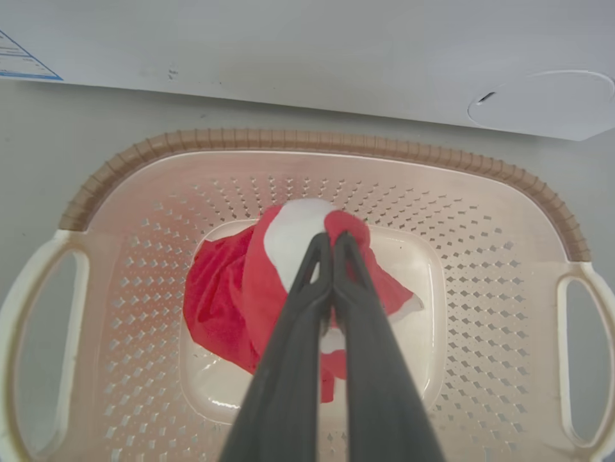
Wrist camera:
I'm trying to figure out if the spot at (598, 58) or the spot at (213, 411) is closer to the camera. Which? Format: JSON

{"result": "spot at (598, 58)"}

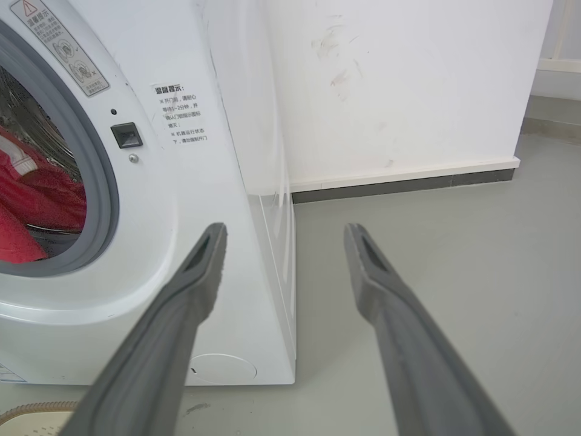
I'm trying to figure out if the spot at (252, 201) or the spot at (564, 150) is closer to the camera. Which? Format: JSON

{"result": "spot at (252, 201)"}

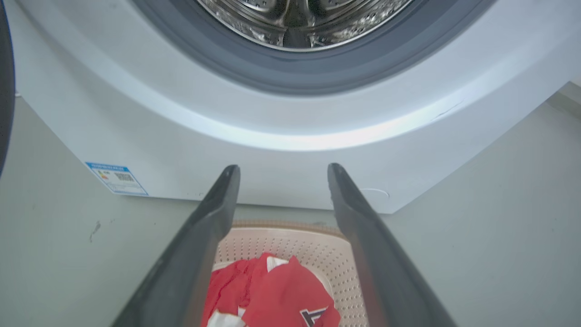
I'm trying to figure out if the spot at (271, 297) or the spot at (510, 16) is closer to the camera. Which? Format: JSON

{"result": "spot at (510, 16)"}

